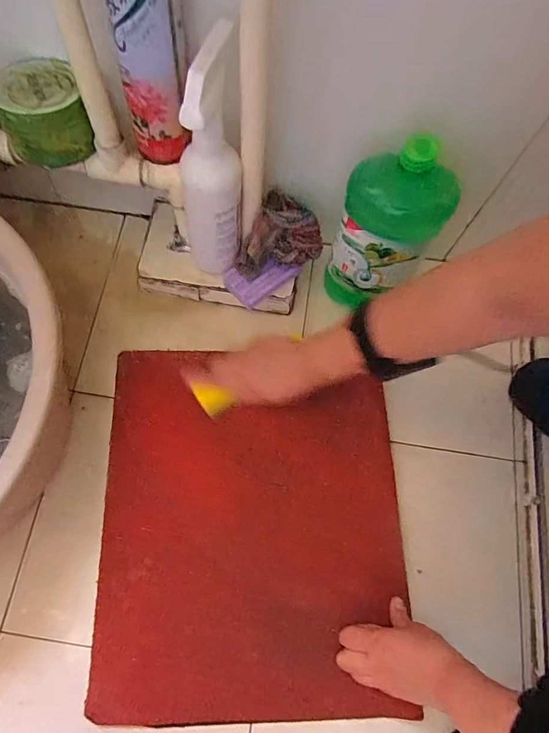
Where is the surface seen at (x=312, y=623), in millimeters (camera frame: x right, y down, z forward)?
(46, 307, 417)

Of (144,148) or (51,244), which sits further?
(51,244)

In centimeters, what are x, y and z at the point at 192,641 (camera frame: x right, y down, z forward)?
(-9.4, 31.9, 39.4)

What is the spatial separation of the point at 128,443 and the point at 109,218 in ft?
1.194

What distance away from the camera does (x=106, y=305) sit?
1.894 ft

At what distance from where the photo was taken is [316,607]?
0.427m

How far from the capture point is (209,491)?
484mm

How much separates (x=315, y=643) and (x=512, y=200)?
0.597m

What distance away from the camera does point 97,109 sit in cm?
43.0

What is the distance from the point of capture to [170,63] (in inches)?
15.70

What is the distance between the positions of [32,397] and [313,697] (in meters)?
0.442

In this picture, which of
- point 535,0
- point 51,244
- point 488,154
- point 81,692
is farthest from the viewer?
point 51,244

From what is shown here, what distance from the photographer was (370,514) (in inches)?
19.41

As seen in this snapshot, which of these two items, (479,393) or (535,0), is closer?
(535,0)

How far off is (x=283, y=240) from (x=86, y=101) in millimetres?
248

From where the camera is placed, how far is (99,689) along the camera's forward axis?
0.356 m

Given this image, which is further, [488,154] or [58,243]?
[58,243]

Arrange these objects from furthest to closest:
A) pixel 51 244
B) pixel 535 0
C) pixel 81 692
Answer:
pixel 51 244
pixel 535 0
pixel 81 692

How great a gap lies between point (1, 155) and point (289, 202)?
34.8cm

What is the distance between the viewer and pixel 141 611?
400 millimetres

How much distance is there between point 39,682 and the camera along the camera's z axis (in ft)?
1.192

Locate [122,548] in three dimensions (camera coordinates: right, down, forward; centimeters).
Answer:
(-18.5, 22.2, 42.6)

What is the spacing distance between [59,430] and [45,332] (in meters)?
0.157
